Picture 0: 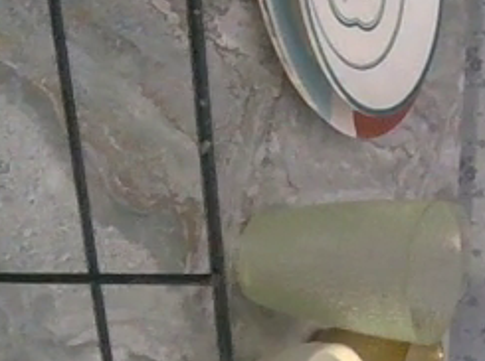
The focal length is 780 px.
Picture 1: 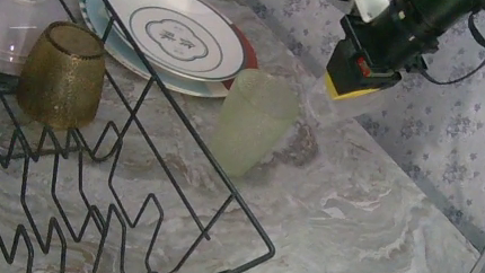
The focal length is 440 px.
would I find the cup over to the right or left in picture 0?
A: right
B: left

A

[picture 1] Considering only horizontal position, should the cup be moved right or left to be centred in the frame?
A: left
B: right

B

